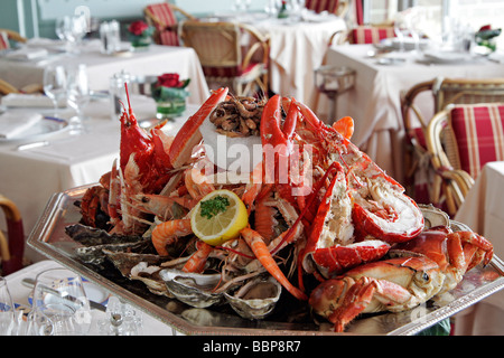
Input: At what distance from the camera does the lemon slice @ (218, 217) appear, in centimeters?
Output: 108.9
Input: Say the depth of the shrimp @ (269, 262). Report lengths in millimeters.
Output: 1064
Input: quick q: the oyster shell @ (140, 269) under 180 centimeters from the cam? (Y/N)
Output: Y
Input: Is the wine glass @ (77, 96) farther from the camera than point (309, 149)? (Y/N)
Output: Y
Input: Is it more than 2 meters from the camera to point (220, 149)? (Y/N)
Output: N
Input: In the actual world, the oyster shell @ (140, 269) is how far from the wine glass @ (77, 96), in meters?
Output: 1.134
